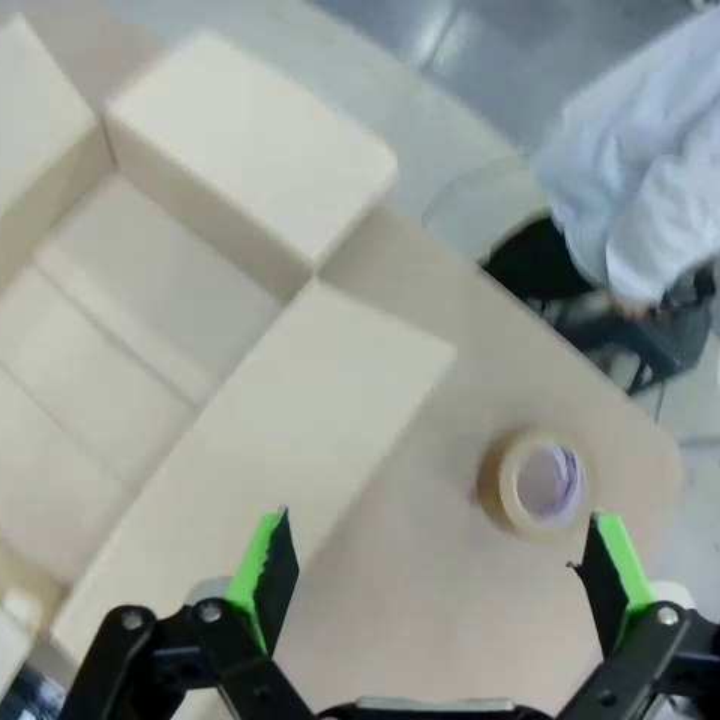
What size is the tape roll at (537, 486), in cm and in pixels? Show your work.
Actual span ~ 10.4 cm
Edge pixels: (521, 536), (555, 433)
Apparent span = sqrt((555 - 521)**2 + (536 - 433)**2) = 108 px
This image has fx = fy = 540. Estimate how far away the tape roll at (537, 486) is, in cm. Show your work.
Depth = focal length * actual span / apparent span = 540 * 10.4 / 108 = 52.0 cm
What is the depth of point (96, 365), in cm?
44.0
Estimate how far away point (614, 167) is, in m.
0.646
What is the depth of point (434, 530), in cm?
48.3
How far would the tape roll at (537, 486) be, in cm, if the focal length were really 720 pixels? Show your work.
Depth = focal length * actual span / apparent span = 720 * 10.4 / 108 = 69.3 cm
